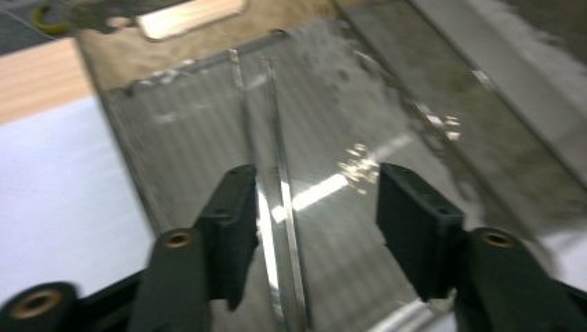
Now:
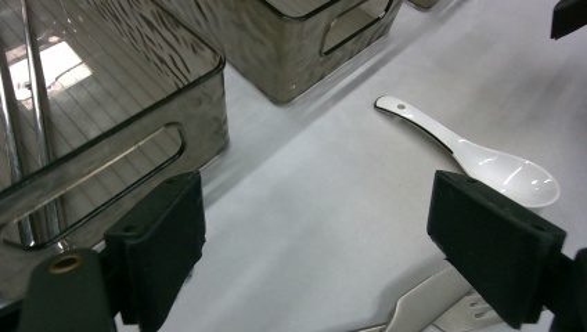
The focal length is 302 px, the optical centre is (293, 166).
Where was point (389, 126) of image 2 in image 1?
out of view
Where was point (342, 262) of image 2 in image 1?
out of view
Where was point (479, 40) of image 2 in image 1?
out of view
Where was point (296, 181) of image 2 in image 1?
out of view
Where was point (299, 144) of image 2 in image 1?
hidden
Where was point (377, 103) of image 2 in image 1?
out of view
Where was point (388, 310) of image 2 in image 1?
out of view
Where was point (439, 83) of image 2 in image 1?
out of view
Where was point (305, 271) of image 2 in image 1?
out of view
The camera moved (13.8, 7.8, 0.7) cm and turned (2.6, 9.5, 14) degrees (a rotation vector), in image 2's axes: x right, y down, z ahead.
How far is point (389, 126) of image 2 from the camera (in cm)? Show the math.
In image 1: out of view, so can't triangulate
Depth by eye: about 23.4 cm
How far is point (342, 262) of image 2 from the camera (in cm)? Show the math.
In image 1: out of view, so can't triangulate
Depth by eye: about 18.1 cm
